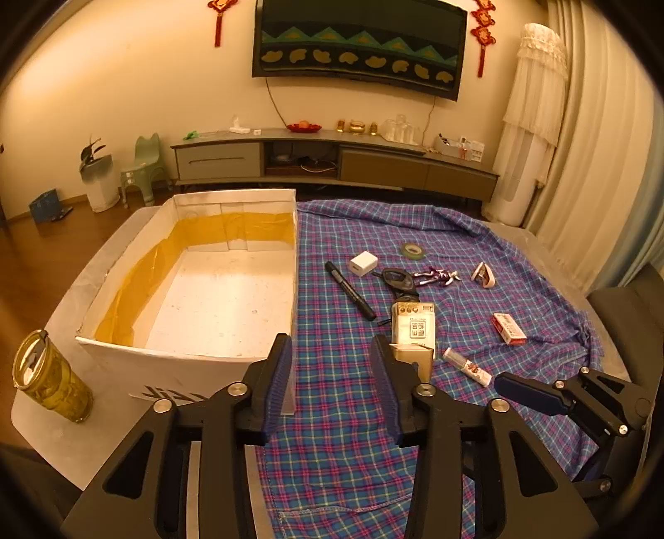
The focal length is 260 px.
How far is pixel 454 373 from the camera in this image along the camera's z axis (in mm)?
301

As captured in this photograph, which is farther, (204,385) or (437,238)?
(437,238)

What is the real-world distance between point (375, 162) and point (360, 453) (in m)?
1.554

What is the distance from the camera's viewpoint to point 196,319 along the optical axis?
0.339 m

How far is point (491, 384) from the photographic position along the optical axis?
284 mm

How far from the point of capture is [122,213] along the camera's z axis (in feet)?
5.088

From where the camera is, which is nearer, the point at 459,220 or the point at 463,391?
the point at 463,391

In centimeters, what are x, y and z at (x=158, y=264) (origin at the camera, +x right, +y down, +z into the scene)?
(-27.2, -1.7, 34.6)

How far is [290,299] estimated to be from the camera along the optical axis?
38.5 cm

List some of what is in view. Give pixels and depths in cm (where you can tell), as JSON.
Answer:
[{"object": "TV cabinet", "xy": [332, 162]}, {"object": "black marker", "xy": [351, 290], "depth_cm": 39.2}, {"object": "plaid cloth", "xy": [340, 415], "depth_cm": 25.5}, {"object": "open white cardboard box", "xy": [233, 290], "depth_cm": 38.9}]

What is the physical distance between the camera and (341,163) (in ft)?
4.863

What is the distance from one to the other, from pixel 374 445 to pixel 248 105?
2.010m

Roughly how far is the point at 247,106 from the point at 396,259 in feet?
5.692

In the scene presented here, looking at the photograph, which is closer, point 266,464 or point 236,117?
point 266,464

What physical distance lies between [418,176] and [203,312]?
157.6 cm

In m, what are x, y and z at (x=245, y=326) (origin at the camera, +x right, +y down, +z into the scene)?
(-0.115, 0.072, 0.339)

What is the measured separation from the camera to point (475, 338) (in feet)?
1.142

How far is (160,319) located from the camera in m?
0.329
